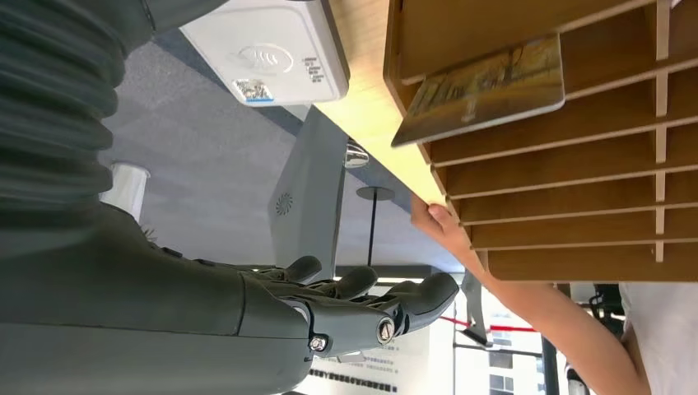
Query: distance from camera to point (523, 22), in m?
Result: Approximately 0.14 m.
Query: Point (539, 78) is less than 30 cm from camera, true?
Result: Yep.
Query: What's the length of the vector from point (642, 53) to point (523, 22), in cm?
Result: Around 5 cm.
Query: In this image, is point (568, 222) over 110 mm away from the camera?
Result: Yep.
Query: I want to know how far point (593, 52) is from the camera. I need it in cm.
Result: Roughly 15 cm.
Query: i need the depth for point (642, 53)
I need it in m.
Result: Depth: 0.14 m.
